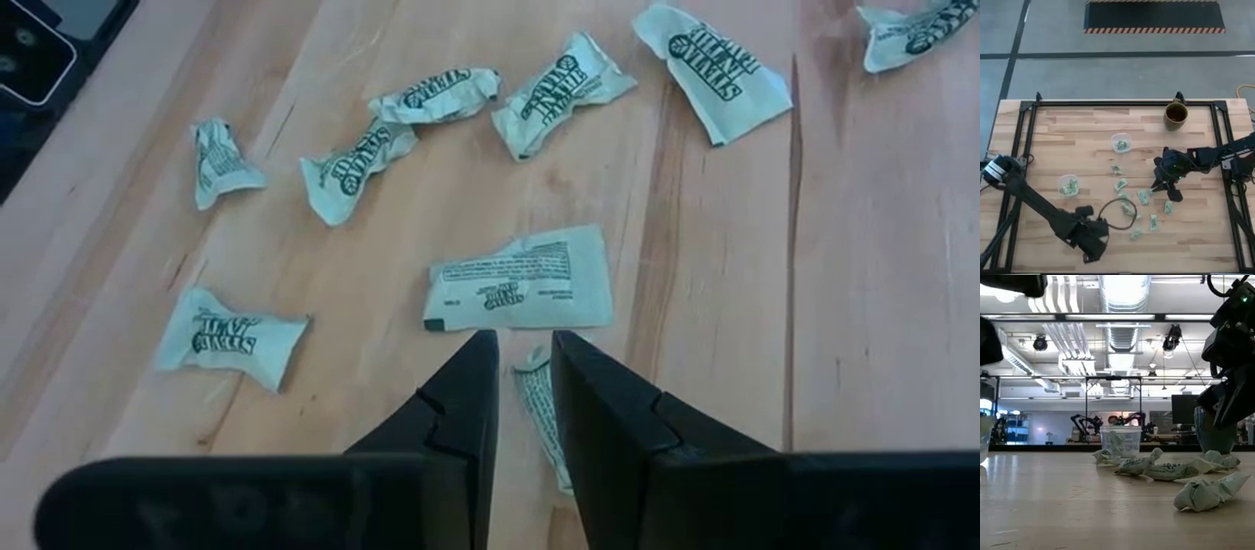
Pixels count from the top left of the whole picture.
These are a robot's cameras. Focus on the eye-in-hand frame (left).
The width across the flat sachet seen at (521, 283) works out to 30 millimeters.
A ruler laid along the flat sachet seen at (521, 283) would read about 60 millimeters.
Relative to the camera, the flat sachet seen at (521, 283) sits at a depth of 163 millimeters.
